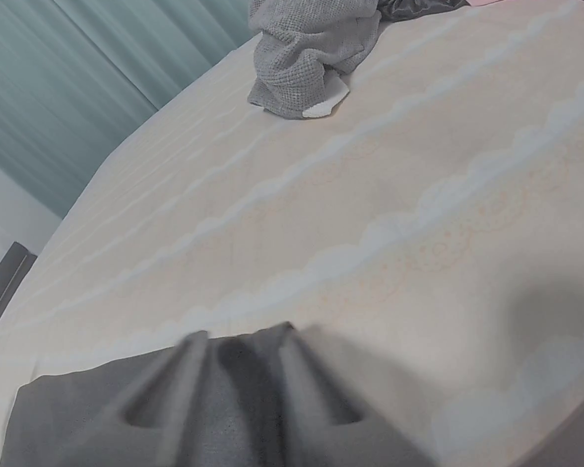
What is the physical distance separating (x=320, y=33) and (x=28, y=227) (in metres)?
2.632

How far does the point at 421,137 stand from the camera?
133 mm

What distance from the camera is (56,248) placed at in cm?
50.6

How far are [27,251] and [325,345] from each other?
8.573ft

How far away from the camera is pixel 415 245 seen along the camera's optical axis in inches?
4.16

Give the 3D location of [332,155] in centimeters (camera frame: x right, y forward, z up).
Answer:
(2.7, 16.4, 5.0)

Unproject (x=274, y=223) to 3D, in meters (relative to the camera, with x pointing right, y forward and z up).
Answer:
(-0.010, 0.156, 0.006)

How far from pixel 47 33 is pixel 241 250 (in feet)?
5.968

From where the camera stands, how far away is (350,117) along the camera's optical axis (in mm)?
179

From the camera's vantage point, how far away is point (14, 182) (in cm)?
140.9

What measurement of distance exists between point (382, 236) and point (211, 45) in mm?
1413

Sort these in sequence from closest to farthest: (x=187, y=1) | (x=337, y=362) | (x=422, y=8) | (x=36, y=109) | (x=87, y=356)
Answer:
(x=337, y=362) → (x=87, y=356) → (x=422, y=8) → (x=187, y=1) → (x=36, y=109)

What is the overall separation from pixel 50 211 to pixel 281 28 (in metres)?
2.682

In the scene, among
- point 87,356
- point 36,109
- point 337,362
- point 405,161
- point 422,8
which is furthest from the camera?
point 36,109

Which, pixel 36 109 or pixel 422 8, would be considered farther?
pixel 36 109

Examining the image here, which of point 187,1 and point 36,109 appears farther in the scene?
point 36,109

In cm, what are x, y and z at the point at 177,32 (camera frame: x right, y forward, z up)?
(-53.9, 97.5, 101.8)

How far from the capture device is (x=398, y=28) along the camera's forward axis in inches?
8.98

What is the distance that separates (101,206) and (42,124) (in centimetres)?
161.5

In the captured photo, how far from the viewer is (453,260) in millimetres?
94

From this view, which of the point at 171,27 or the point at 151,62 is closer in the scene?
the point at 171,27

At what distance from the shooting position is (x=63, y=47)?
0.846 m

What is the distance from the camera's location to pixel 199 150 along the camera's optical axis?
309 millimetres
